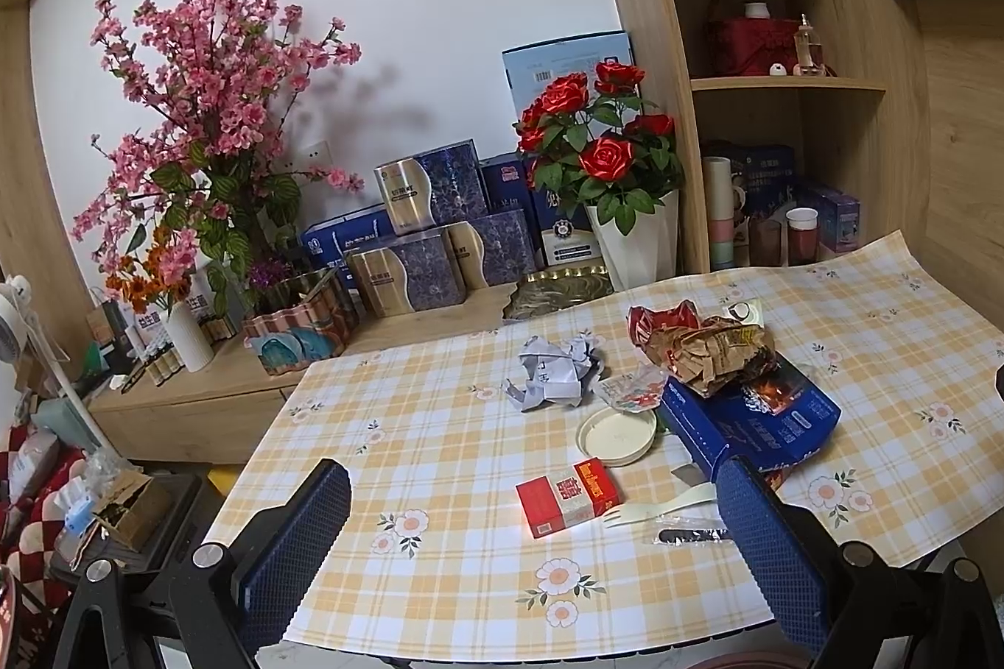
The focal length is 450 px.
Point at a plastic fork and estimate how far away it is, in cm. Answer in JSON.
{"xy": [661, 507], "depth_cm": 39.4}
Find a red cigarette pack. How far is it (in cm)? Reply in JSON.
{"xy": [569, 496], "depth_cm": 40.7}
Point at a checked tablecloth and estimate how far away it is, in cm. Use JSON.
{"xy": [422, 430], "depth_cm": 57.6}
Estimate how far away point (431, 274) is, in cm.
93.9
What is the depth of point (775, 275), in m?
0.712
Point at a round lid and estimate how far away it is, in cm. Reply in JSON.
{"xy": [617, 436], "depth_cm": 49.2}
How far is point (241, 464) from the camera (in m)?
1.032
